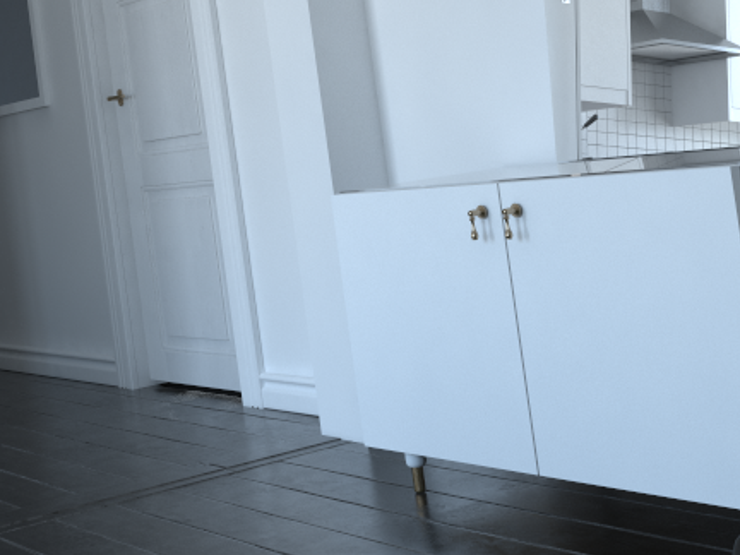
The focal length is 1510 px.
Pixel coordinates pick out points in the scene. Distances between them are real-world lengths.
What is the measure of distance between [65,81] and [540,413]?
3.34m

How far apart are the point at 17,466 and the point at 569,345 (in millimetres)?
2114

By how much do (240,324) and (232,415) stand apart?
307mm

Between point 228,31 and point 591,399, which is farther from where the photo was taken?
point 228,31

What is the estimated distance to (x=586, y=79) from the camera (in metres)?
3.69

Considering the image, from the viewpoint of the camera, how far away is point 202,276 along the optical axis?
5459mm

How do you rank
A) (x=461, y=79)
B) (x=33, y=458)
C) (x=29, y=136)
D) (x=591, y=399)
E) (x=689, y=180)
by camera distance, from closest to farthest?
(x=689, y=180) → (x=591, y=399) → (x=461, y=79) → (x=33, y=458) → (x=29, y=136)

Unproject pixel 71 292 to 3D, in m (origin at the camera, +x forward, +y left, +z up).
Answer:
(6.24, 1.24, -0.07)

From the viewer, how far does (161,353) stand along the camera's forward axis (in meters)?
5.79

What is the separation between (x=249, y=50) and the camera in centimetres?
489

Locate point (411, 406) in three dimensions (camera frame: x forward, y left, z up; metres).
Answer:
(3.58, -0.09, -0.29)

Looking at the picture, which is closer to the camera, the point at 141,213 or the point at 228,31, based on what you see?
the point at 228,31

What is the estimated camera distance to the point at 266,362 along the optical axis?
16.8 feet

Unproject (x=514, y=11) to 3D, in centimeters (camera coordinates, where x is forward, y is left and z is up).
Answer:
(389, -37, 68)

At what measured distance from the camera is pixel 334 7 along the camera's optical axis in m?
4.31

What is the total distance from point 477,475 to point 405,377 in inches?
16.5

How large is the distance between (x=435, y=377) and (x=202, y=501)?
780 mm

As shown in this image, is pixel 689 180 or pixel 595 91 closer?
pixel 689 180

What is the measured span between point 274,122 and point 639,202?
6.92 ft

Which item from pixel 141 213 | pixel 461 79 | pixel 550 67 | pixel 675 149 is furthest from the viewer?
pixel 141 213

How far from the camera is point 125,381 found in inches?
232

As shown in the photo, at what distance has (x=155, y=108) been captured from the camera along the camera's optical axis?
555 cm

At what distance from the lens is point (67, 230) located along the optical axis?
6178mm
